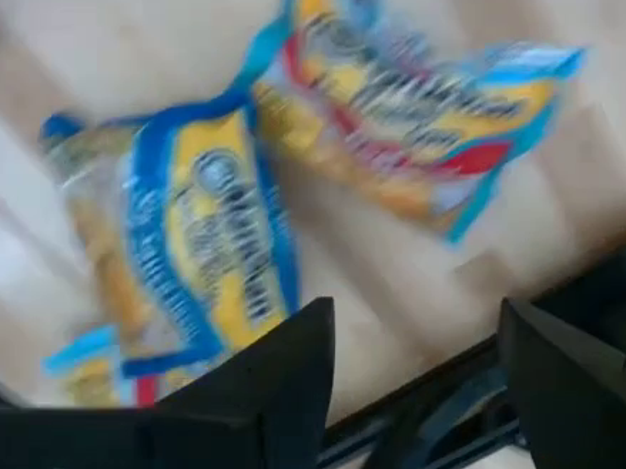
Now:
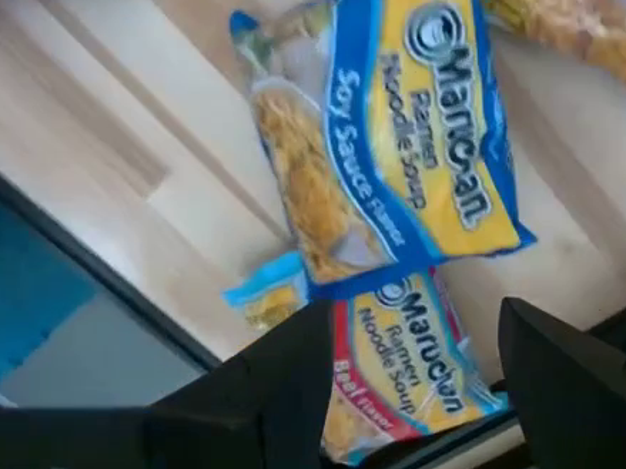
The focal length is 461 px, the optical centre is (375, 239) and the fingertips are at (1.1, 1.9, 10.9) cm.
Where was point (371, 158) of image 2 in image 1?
[170, 262]
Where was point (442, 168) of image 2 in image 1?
[232, 276]
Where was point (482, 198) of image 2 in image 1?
[267, 302]
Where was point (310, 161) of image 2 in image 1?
[117, 258]
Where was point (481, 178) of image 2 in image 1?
[267, 285]
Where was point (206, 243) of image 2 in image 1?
[26, 308]
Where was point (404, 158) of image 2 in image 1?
[198, 266]
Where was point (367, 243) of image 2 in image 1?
[165, 331]
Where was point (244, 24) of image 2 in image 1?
[60, 130]
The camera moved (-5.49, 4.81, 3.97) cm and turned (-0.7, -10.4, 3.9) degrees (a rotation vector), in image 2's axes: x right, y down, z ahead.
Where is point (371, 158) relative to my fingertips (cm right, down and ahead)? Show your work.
Same point in image 1: (170, 262)
Lens distortion: small
Without the rotation = (170, 262) rotated by (0.7, 10.4, -3.9) degrees = (265, 265)
Parallax in y = 265 − 158 = 107 px
Pixels from centre = 265 − 239 = 26 px
Depth = (focal length × move down − pixels from centre × move ahead) / parallax = (461 × 4.81 − 26 × 3.97) / 107 = (2217.41 − 103.22) / 107 = 2114.19 / 107 = 19.8 cm
Right of the camera = (x − centre x) × depth / focal length = (371 − 375) × 19.8 / 461 = -0.2 cm
Down from the camera = (y − centre y) × depth / focal length = (158 − 239) × 19.8 / 461 = -3.5 cm
From the fingertips = (right, down, depth) − fingertips = (-0.2, -3.5, 19.8) − (1.1, 1.9, 10.9) = (-1.3, -5.4, 8.9) cm
Between the fingers? no
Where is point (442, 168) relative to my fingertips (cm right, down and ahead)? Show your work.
Same point in image 1: (232, 276)
Lens distortion: small
Without the rotation = (232, 276) rotated by (0.7, 10.4, -3.9) degrees = (322, 276)
Parallax in x = 322 − 442 = -120 px
Pixels from centre = 322 − 375 = -53 px
Depth = (focal length × move right − pixels from centre × move ahead) / parallax = (461 × (-5.49) − (-53) × 3.97) / (-120) = (-2530.89 − (-210.41)) / (-120) = -2320.48 / (-120) = 19.3 cm
Right of the camera = (x − centre x) × depth / focal length = (442 − 375) × 19.3 / 461 = 2.8 cm
Down from the camera = (y − centre y) × depth / focal length = (168 − 239) × 19.3 / 461 = -3.0 cm
From the fingertips = (right, down, depth) − fingertips = (2.8, -3.0, 19.3) − (1.1, 1.9, 10.9) = (1.7, -4.9, 8.4) cm
Between the fingers? no
